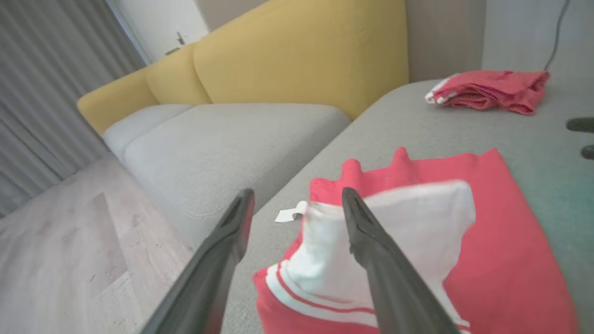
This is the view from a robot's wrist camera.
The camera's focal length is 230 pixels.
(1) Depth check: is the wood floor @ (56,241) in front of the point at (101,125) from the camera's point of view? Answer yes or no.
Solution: yes
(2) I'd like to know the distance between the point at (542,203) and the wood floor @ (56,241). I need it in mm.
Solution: That's roughly 2096 millimeters.
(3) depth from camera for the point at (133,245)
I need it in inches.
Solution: Approximately 40.8 inches.
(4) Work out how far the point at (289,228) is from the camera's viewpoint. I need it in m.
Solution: Close to 0.307 meters.
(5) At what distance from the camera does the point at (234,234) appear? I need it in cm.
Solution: The camera is 7.9 centimeters from the point at (234,234).
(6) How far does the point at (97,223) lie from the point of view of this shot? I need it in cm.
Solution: Its depth is about 132.9 centimeters.
